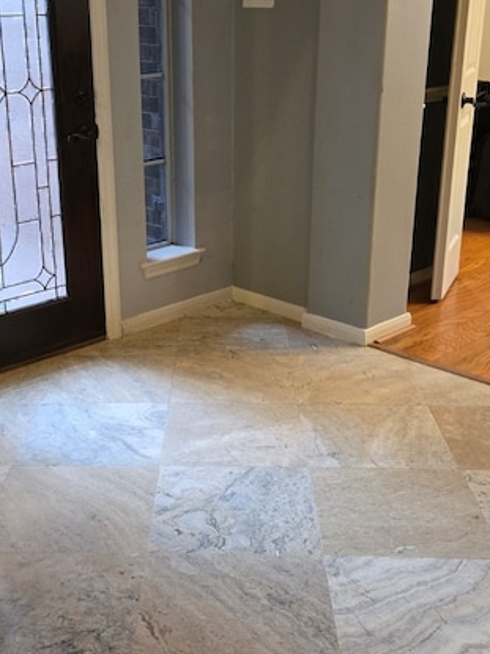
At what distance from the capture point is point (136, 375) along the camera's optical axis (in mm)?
3219

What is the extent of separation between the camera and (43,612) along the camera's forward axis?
6.49 ft

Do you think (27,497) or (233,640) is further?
(27,497)

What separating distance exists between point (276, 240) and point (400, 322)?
0.64 m

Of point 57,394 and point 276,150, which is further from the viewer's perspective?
point 276,150

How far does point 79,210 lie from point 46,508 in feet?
4.29

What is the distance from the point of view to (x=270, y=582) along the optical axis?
210 cm

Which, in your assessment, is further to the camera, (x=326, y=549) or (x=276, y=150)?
(x=276, y=150)

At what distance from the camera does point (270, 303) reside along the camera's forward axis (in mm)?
3895

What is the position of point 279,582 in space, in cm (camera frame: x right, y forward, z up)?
(8, 210, -62)

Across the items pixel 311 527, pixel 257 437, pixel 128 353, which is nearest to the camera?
pixel 311 527

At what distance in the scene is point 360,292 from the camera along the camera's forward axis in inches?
137

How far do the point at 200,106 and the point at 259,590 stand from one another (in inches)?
86.3

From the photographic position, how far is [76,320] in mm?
3415

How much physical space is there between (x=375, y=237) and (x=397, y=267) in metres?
0.22

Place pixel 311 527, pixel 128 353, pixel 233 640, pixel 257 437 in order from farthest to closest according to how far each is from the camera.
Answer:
pixel 128 353, pixel 257 437, pixel 311 527, pixel 233 640

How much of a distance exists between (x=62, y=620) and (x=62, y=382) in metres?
1.31

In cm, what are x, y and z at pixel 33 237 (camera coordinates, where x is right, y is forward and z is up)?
(-79, 318, 33)

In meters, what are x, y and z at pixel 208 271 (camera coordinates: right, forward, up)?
(-0.17, 3.90, 0.25)

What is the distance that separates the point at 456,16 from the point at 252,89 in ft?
2.99

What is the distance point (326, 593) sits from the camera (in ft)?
6.77

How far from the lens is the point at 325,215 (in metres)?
3.50

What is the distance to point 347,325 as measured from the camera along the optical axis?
11.7 feet
